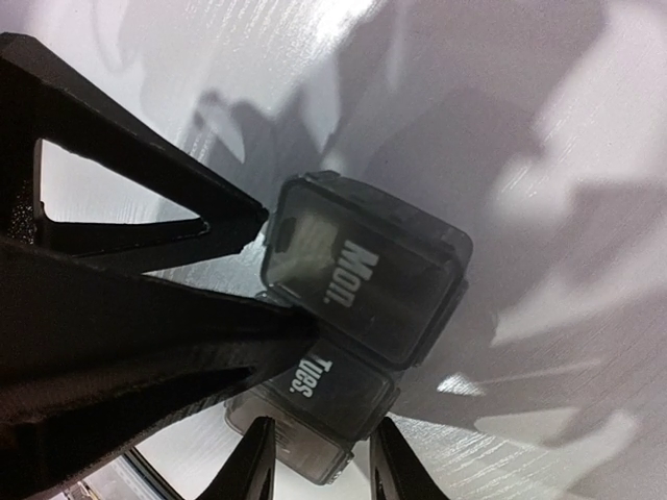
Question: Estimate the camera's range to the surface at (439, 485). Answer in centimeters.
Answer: 9.6cm

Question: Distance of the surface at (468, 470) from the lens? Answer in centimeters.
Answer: 8.9cm

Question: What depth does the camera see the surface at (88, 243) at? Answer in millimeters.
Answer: 78mm

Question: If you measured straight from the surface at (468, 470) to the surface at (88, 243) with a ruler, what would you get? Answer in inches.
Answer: 4.9in

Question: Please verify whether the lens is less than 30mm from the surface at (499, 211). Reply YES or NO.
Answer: NO

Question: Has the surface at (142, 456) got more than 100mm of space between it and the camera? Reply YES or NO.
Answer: YES

